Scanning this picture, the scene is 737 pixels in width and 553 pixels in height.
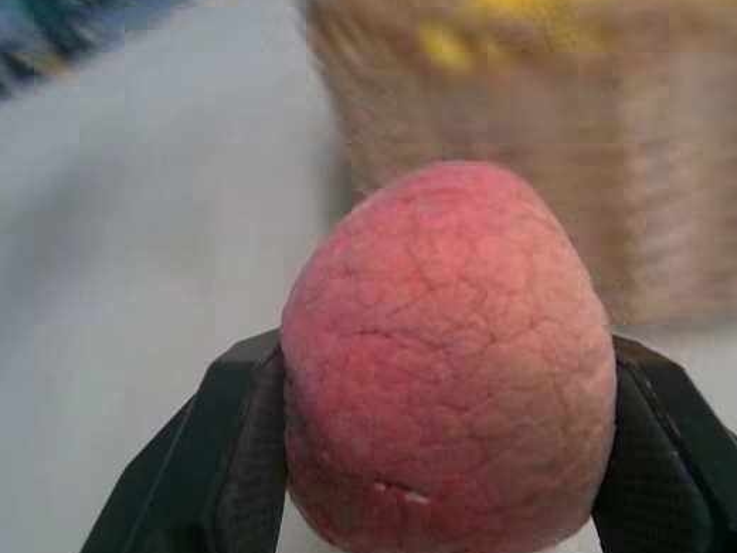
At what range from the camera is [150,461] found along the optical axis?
64 millimetres

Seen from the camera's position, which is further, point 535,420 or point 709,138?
point 709,138

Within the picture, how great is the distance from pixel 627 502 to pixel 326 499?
0.128ft

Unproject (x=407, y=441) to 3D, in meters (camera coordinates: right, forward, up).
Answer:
(0.005, 0.066, -0.020)

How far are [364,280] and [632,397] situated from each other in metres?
0.037

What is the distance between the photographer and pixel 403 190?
0.083 m

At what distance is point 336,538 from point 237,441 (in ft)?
0.083

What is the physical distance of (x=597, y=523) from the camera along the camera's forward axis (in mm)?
76

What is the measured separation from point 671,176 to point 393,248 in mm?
102

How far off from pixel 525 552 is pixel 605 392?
0.024 metres

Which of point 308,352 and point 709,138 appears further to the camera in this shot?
point 709,138

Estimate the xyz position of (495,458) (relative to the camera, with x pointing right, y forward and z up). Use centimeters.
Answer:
(1.5, 6.5, -2.2)

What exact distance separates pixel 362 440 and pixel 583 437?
1.07 inches

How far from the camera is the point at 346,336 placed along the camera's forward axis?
0.071 m

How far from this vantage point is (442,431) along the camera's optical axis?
65 millimetres

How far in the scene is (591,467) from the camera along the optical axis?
0.225 ft

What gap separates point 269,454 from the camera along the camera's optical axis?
0.072 metres

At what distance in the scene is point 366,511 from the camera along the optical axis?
7.2 centimetres

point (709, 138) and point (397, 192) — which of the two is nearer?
point (397, 192)

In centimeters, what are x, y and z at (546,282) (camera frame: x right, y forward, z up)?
(2.2, 6.9, -0.1)

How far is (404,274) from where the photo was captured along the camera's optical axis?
0.070 metres
